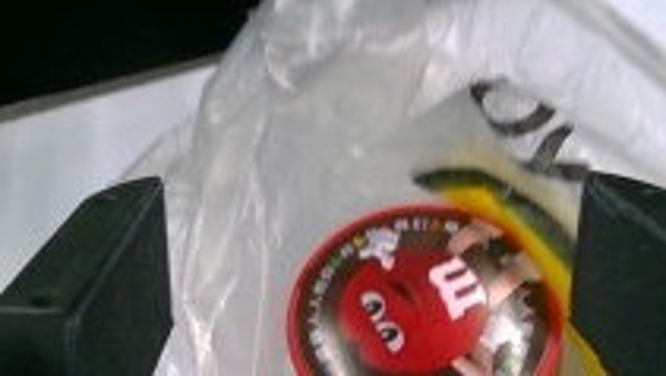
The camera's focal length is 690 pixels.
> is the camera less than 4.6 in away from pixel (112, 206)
Yes
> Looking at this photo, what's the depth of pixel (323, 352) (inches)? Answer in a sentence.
Pixel (323, 352) sits 6.3 in from the camera.
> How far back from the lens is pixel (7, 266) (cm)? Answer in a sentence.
From the viewpoint of this photo, pixel (7, 266) is 29.1 cm away.
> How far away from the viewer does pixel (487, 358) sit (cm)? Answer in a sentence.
The z-distance from the camera to pixel (487, 358) is 15.0 cm.
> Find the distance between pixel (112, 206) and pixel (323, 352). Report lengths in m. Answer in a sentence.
From pixel (112, 206) to pixel (323, 352) it is 0.085 m.
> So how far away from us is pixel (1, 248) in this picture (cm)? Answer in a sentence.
Measured from the camera, pixel (1, 248) is 29.8 cm away.
